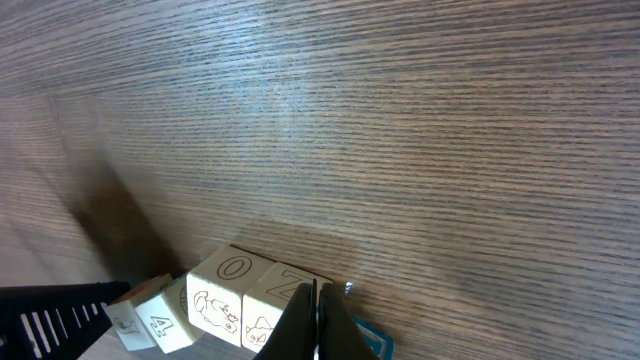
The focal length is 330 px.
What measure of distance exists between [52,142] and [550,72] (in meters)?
0.269

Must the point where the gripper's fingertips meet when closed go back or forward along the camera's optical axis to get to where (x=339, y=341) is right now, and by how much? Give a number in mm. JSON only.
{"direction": "back", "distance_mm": 34}

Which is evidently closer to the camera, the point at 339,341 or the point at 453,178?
the point at 339,341

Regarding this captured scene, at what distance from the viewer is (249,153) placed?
0.491 feet

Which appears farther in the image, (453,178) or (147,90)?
(147,90)

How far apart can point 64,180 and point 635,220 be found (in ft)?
0.962

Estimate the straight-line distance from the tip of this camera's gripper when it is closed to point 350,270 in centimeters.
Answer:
5.4

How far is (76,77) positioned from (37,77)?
0.122 ft

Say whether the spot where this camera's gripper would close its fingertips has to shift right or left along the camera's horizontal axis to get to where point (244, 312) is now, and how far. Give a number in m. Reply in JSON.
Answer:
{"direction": "left", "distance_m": 0.030}

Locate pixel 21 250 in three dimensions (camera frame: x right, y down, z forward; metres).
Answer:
(-0.248, 0.060, 0.270)

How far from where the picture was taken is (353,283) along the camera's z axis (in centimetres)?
14.7

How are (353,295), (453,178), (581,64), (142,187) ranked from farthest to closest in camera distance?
1. (142,187)
2. (353,295)
3. (453,178)
4. (581,64)

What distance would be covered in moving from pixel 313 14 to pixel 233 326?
13.2 centimetres

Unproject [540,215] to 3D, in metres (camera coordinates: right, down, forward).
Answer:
(0.076, 0.012, 0.109)

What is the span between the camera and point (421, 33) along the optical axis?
0.108m

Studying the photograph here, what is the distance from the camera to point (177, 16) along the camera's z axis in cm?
14.4

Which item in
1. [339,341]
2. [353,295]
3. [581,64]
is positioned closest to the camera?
[339,341]

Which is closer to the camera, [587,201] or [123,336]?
[587,201]

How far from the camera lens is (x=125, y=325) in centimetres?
18.2

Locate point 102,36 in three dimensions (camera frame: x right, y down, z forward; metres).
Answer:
(-0.111, -0.074, 0.166)

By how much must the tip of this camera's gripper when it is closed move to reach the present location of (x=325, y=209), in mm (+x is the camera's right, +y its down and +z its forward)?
(4, -22, 47)

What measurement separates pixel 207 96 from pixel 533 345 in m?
0.170

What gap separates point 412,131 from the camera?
0.388 feet

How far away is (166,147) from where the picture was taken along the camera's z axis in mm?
170

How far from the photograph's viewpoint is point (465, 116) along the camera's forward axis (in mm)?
110

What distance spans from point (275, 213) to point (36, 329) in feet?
0.494

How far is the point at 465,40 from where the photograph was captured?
104mm
